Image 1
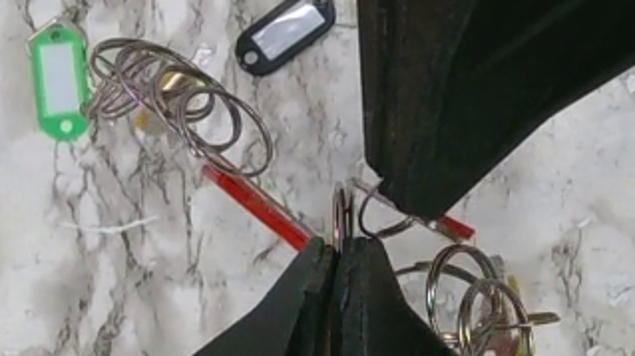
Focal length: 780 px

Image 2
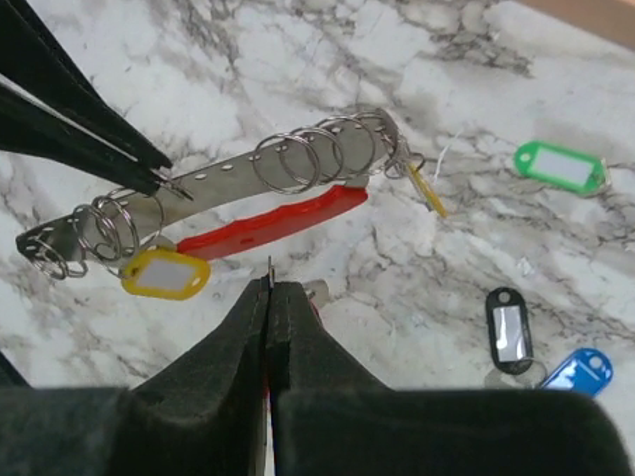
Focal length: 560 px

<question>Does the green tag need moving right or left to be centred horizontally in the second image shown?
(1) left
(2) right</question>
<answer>(1) left</answer>
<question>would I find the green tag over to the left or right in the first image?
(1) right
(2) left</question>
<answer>(2) left</answer>
